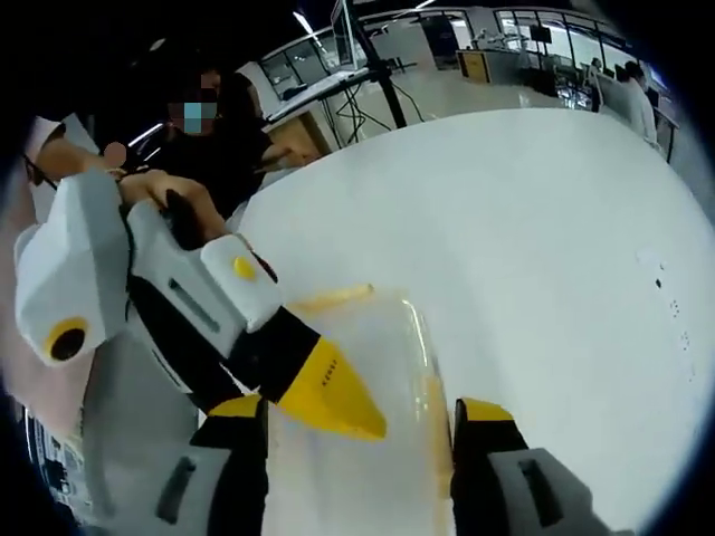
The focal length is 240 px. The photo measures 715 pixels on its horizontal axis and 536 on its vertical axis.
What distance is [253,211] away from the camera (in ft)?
1.483

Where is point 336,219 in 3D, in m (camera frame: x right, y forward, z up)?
(-0.031, 0.311, 0.093)

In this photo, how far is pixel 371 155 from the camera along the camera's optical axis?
0.389 metres

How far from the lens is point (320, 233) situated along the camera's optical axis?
0.307 meters

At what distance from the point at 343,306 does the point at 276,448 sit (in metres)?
0.155

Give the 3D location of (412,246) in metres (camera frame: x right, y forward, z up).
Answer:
(0.055, 0.238, 0.043)

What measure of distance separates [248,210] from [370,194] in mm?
309

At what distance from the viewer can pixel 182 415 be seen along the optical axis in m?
0.218

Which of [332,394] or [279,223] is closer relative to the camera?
[332,394]

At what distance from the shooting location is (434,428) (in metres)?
0.142

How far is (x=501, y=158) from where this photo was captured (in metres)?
0.269

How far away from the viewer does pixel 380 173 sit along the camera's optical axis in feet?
1.117

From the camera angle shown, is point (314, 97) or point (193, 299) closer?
point (193, 299)

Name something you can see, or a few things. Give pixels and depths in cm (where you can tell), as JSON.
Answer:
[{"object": "stand", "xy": [369, 56]}, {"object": "container", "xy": [374, 335], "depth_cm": 20.1}]

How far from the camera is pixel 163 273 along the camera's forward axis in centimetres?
6.2

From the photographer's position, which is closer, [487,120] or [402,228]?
[402,228]

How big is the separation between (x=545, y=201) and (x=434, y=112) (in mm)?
3031
